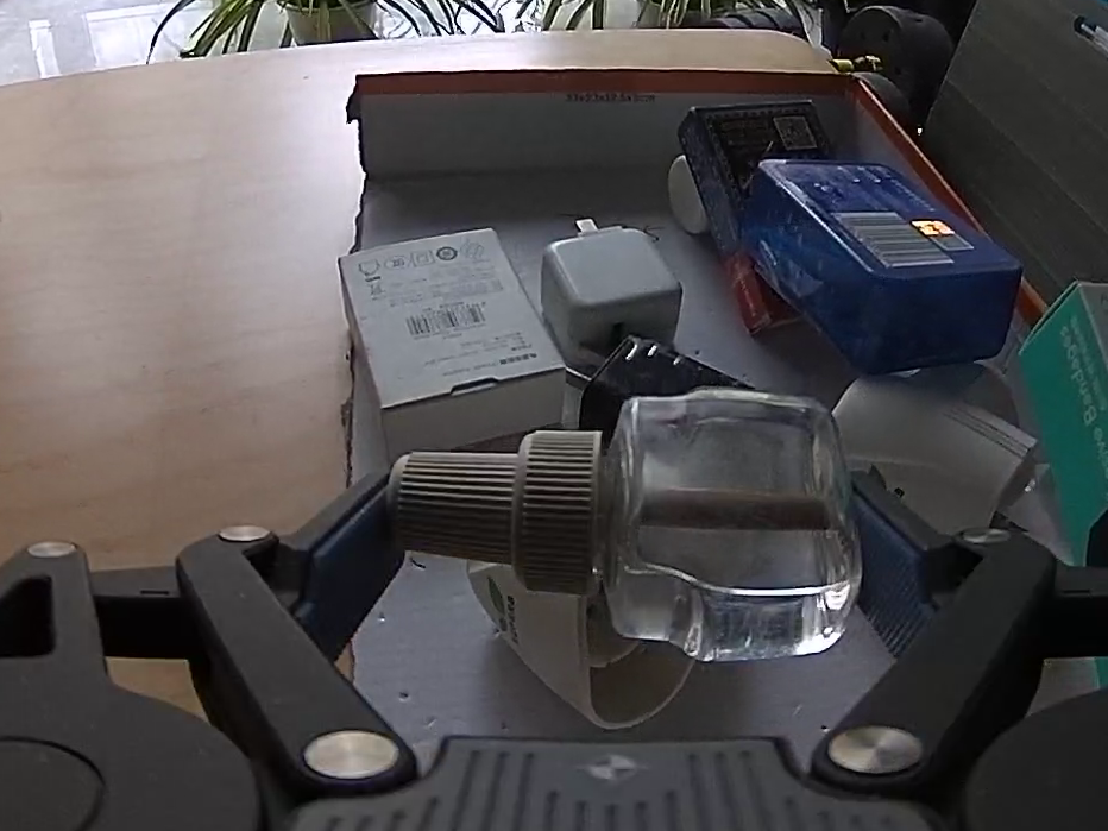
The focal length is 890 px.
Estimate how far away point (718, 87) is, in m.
0.386
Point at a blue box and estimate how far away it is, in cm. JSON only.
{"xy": [885, 262], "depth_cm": 24.3}
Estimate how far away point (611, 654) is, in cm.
18.7
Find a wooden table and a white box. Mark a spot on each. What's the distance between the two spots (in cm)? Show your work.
Wooden table: at (29, 333), depth ~ 28.8 cm
White box: at (445, 333), depth ~ 27.1 cm
Gap in the image plane ~ 17.4 cm
Depth gap = 28.8 - 27.1 = 1.7 cm
Straight-line distance = sqrt(gap in the image plane**2 + depth gap**2) = sqrt(17.4**2 + 1.7**2) = 17.5 cm
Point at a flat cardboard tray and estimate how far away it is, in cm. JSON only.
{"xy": [504, 125], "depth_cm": 37.6}
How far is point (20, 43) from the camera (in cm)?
130.8
